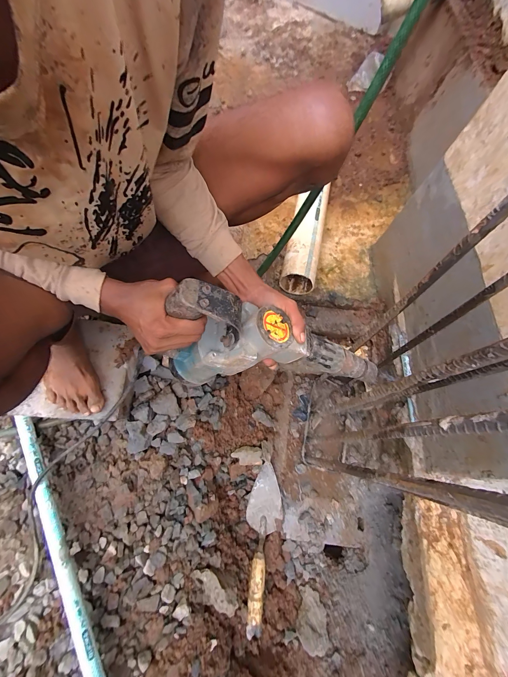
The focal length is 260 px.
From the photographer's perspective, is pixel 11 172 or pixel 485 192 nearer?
pixel 11 172

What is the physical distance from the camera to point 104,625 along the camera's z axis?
0.502m

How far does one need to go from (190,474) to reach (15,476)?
36.6cm

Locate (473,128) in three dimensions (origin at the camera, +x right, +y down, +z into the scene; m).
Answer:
(0.376, -0.361, 0.453)

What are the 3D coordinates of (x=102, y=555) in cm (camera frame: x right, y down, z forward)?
(-31.3, 44.7, 54.7)

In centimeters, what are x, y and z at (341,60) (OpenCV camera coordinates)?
(37.2, -118.5, 112.3)

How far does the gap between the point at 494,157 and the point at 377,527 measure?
80.0 cm

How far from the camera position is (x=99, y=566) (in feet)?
1.764

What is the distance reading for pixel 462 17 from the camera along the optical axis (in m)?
0.788

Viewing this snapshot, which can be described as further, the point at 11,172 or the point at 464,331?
the point at 464,331

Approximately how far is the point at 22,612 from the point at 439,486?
0.738 meters

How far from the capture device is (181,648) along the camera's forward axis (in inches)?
19.84

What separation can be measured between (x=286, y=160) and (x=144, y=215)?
19.4 centimetres

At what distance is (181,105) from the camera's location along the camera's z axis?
0.259m

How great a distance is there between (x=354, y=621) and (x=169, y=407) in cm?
65.0

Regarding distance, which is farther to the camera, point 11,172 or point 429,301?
point 429,301

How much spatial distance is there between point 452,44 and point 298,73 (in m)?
0.562

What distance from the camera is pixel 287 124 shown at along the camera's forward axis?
32.6cm

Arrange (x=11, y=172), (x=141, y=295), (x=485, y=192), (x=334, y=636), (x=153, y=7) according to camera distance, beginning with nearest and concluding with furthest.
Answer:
(x=153, y=7) < (x=11, y=172) < (x=141, y=295) < (x=485, y=192) < (x=334, y=636)

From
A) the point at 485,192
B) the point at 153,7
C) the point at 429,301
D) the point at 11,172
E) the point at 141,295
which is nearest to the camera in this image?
the point at 153,7

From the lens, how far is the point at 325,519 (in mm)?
679

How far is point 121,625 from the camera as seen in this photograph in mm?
510

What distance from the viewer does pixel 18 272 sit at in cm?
31.2
